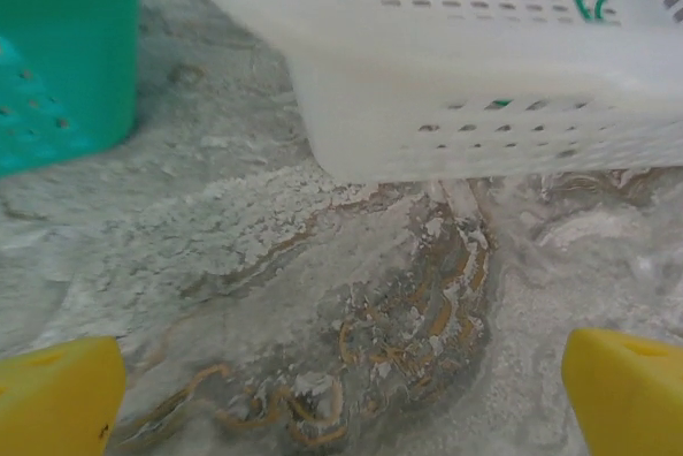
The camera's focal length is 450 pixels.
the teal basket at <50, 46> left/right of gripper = left
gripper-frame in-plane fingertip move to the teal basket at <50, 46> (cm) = left 6.5, up 5.8
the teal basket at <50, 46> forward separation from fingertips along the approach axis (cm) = 3.3
